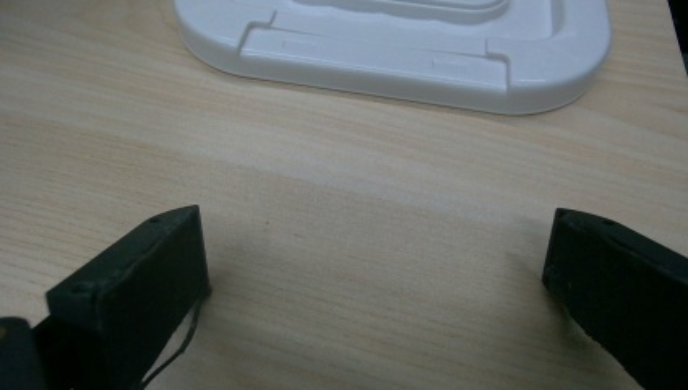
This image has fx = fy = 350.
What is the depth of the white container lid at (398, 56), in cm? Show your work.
Actual span ~ 14.6 cm
Endpoints: (198, 56), (604, 56)
Span in the image = 604 - 198 = 406 px
Depth = focal length * actual span / span in the image = 350 * 14.6 / 406 = 12.6 cm
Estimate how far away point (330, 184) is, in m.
0.111
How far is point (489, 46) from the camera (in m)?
0.124
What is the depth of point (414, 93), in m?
0.125
